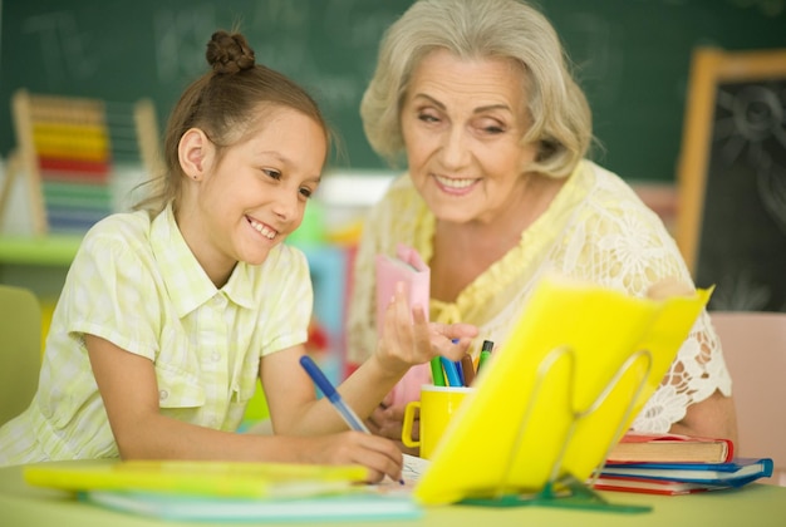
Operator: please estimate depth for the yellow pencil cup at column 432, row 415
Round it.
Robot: 1.7m
